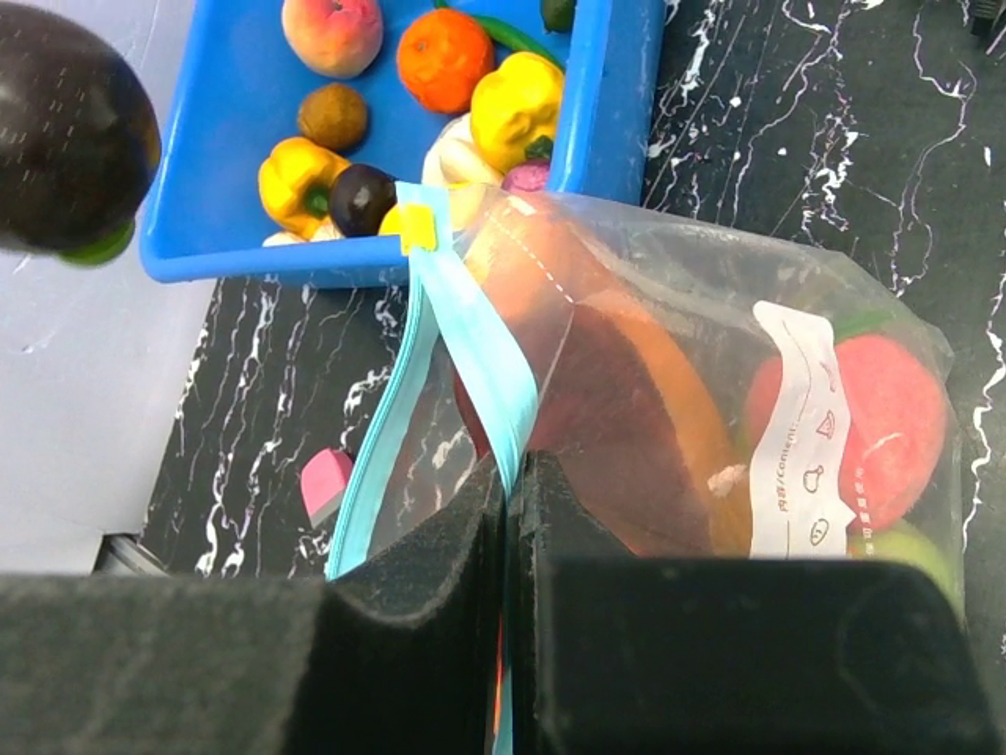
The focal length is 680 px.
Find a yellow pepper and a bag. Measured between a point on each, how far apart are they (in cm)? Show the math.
Yellow pepper: pixel (519, 93), depth: about 41.3 cm
Bag: pixel (686, 353), depth: about 18.5 cm
Difference in the image plane: about 17.7 cm
Depth difference = 41.3 - 18.5 = 22.8 cm
Straight-line distance = sqrt(difference in the image plane^2 + depth difference^2) = sqrt(17.7^2 + 22.8^2) = 28.9 cm
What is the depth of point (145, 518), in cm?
68.5
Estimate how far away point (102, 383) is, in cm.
64.7
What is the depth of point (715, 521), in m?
0.184
